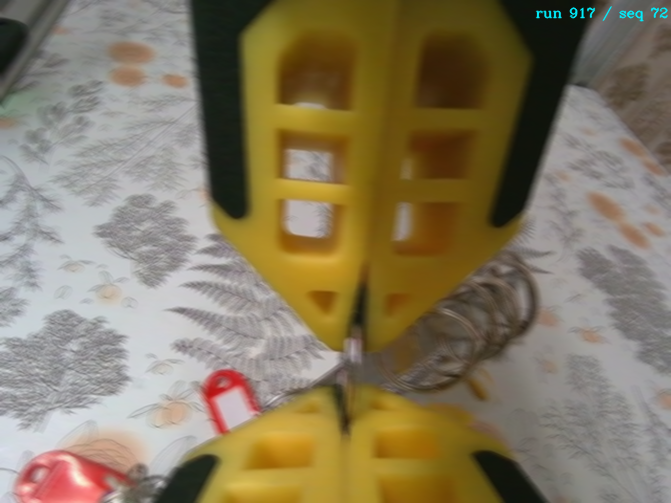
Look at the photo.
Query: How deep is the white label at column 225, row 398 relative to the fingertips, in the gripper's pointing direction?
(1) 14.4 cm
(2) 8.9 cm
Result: (2) 8.9 cm
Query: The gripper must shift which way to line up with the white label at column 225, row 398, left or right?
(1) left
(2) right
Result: (1) left
